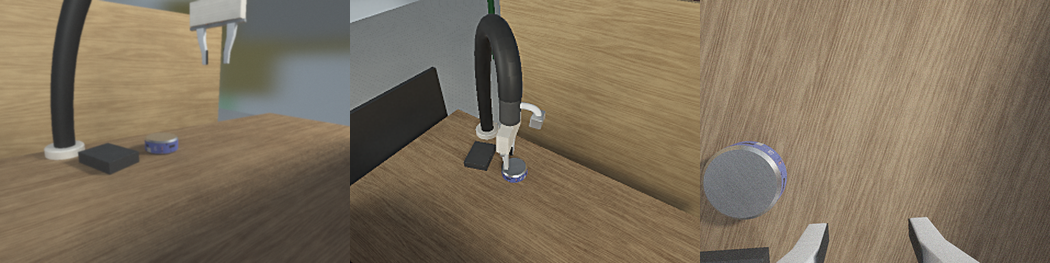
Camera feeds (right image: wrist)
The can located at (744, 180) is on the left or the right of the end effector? left
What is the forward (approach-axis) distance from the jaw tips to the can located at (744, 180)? 17.0cm
